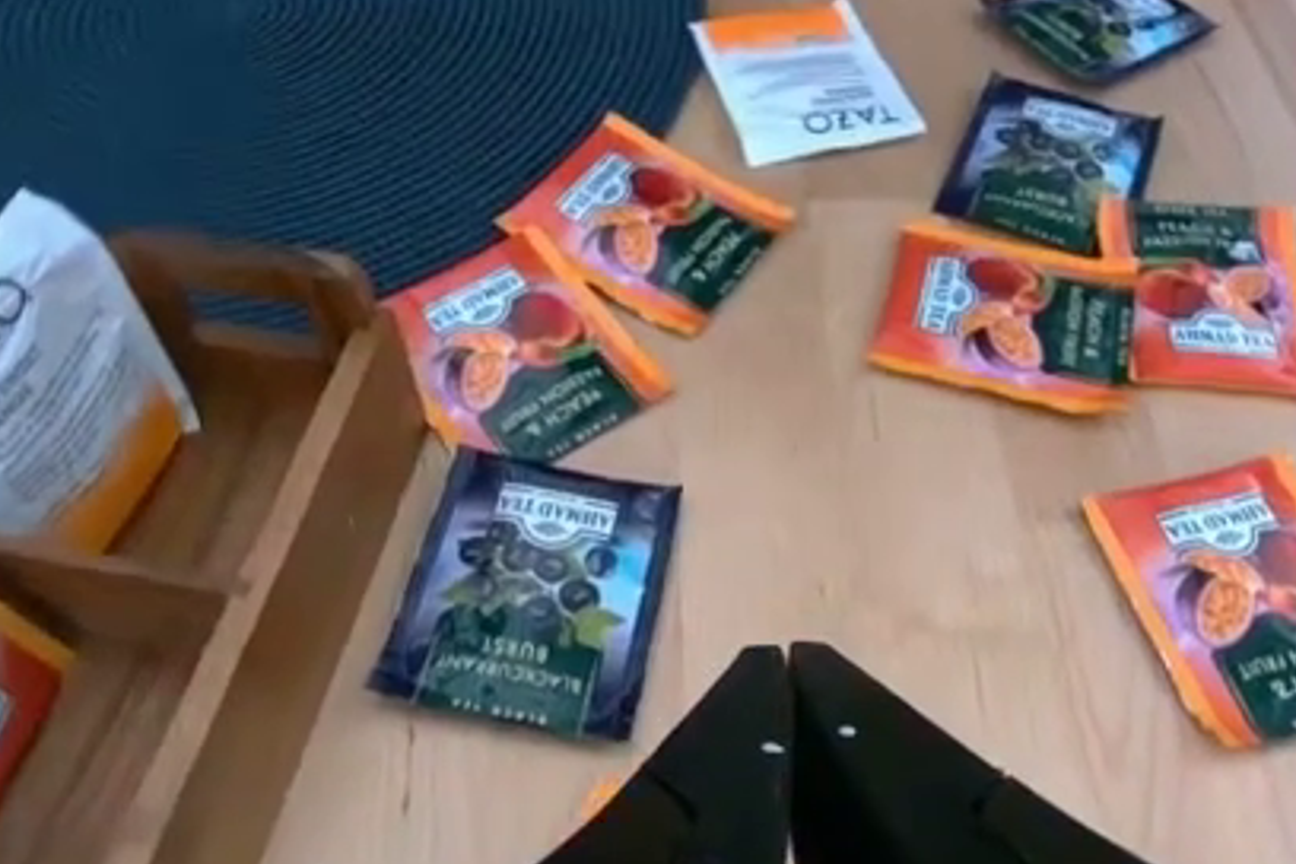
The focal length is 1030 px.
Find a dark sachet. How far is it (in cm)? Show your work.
Pixel: (519, 633)
Opposite edges: (415, 570), (651, 618)
Size in pixels = √((651 − 415)² + (618 − 570)²) = 241 px
Actual size ≈ 6.2 cm
Distance from the camera = focal length × actual size ÷ size in pixels = 1030 × 6.2 ÷ 241 = 26.5 cm
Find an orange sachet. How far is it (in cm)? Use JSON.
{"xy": [1288, 646], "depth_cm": 25.9}
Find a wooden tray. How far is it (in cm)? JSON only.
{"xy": [201, 617], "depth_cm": 22.8}
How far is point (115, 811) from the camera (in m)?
0.23
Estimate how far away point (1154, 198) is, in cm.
35.6
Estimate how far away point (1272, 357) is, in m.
0.31
